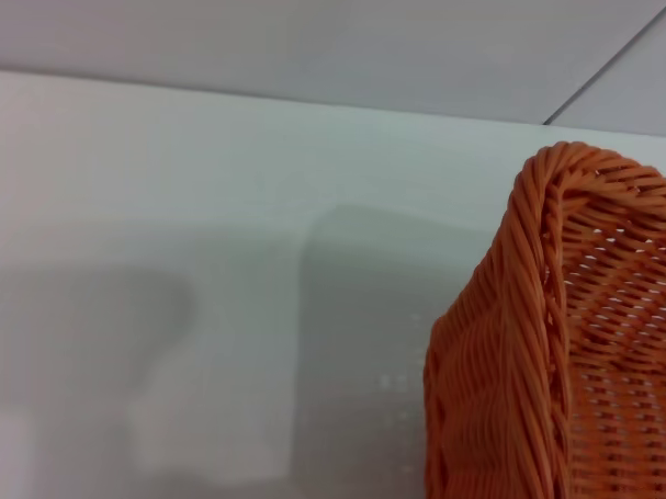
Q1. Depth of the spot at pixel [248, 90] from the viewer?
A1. From the lens, the spot at pixel [248, 90] is about 14.2 in away.

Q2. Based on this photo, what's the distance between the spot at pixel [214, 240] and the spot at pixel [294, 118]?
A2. The spot at pixel [294, 118] lies at a distance from the spot at pixel [214, 240] of about 3.7 in.

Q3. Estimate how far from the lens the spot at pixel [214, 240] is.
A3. The z-distance from the camera to the spot at pixel [214, 240] is 12.6 in.

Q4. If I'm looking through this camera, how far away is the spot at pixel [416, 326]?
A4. Measured from the camera, the spot at pixel [416, 326] is 13.4 in away.

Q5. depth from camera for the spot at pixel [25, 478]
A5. The distance from the camera to the spot at pixel [25, 478] comes out to 9.7 in.

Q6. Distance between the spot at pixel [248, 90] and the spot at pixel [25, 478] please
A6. As the crow flies, the spot at pixel [248, 90] to the spot at pixel [25, 478] is 8.5 in.

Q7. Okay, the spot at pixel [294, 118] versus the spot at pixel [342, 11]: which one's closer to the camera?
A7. In the comparison between the spot at pixel [294, 118] and the spot at pixel [342, 11], the closer to the camera is the spot at pixel [342, 11].

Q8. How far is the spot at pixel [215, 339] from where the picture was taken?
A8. Looking through the camera, the spot at pixel [215, 339] is about 11.6 in away.

